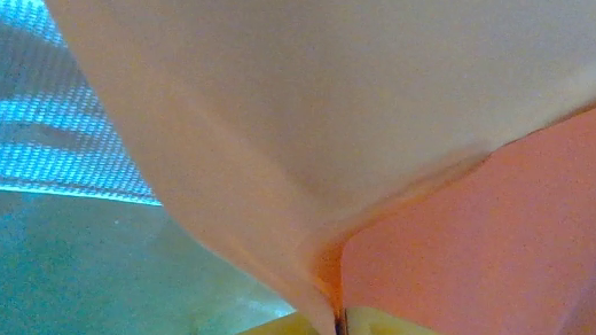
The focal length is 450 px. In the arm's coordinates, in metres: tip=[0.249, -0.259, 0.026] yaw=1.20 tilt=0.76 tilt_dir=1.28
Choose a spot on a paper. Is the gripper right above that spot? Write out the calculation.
Paper: pixel (368, 57)
Spot straight below the gripper: (302, 272)
Gap right in the picture ≈ 0.021 m
Gap up in the picture ≈ 0.046 m
Picture right, in the arm's axes = (cos(yaw), sin(yaw)) = (cos(1.20), sin(1.20)) = (0.362, 0.932)
Picture up, in the arm's axes = (-sin(yaw), cos(yaw)) = (-0.932, 0.362)
Move = gap right × picture right + gap up × picture up = 0.021 × (0.362, 0.932) + 0.046 × (-0.932, 0.362) = (-0.035, 0.036) m
Target = tip + move = (0.249, -0.259) + (-0.035, 0.036) = (0.214, -0.223) m
Distance to move = √((-0.035)² + 0.036²) = 0.050 m
Lined up (within 0.02 m)? 0.050 ≥ 0.02, so no
